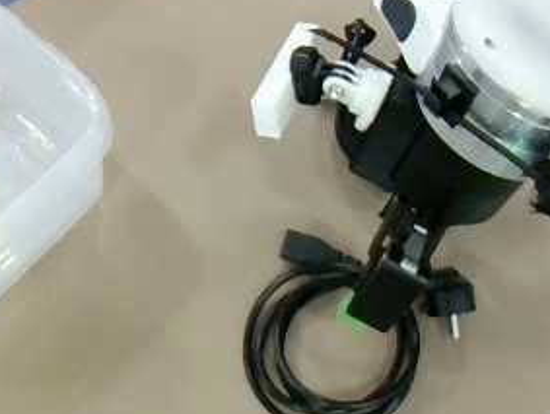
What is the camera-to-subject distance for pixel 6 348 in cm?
50.0

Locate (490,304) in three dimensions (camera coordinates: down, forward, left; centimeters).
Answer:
(7.2, 54.0, -17.2)

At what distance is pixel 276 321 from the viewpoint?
1.703ft

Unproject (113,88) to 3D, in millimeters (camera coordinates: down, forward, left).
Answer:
(-106, 603, 138)

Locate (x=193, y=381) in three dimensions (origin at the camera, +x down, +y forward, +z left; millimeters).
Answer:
(127, 500, 58)

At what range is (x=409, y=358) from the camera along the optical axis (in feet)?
1.639

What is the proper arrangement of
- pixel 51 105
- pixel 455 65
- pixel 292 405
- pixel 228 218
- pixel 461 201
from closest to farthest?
pixel 455 65 → pixel 461 201 → pixel 292 405 → pixel 51 105 → pixel 228 218

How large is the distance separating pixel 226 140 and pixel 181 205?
2.73 inches

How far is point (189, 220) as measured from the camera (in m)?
0.554

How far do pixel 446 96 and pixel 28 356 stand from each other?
0.359 m

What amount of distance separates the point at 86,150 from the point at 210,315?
0.158m

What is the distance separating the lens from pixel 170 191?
1.849 ft

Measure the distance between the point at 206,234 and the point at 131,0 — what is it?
25.4 centimetres

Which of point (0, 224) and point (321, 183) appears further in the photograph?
point (321, 183)

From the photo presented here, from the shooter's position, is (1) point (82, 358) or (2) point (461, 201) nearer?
(2) point (461, 201)

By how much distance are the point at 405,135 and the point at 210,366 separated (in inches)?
9.40

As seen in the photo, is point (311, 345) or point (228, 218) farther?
point (228, 218)

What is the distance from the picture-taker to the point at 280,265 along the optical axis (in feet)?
1.780

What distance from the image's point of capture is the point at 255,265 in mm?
541

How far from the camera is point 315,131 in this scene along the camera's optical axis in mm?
595

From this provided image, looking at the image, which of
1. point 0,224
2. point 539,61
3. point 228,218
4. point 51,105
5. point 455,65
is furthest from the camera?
point 228,218

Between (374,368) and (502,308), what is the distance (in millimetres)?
118

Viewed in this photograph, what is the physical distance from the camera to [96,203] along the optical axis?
21.82 inches
